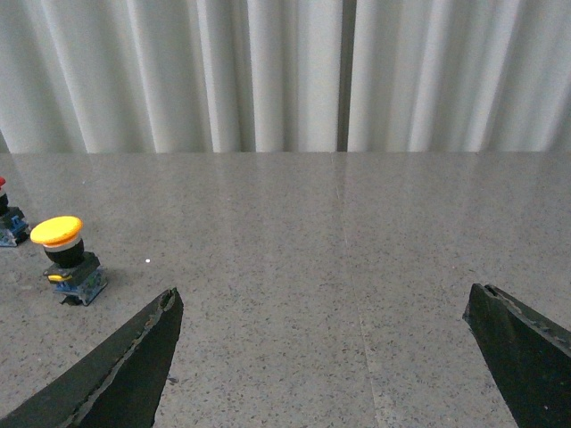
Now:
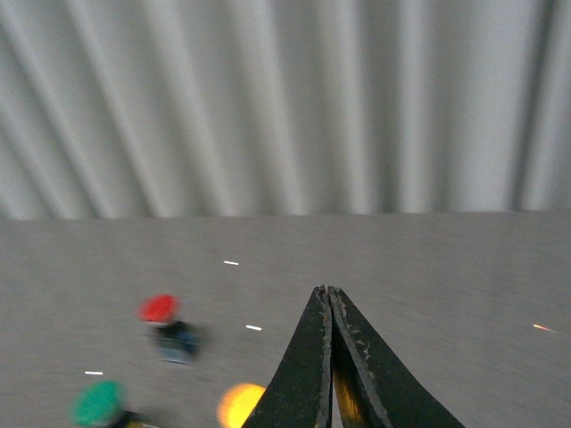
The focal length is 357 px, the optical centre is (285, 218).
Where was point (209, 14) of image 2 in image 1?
out of view
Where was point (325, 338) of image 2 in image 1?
on the gripper
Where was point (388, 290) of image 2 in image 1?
[222, 195]
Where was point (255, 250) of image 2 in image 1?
[110, 174]
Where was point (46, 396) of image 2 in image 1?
out of view
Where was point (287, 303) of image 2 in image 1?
[131, 205]
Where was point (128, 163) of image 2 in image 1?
out of view
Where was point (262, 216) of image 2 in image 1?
[124, 153]
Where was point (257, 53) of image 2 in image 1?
out of view
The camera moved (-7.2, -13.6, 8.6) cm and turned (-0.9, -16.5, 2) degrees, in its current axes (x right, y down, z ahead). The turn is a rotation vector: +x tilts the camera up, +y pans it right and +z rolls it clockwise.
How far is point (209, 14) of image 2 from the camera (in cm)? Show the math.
In image 1: out of view, so can't triangulate
Depth ≈ 51.9 cm
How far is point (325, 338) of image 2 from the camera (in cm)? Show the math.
In image 1: it moves with the camera, so can't triangulate
Depth ≈ 7.5 cm
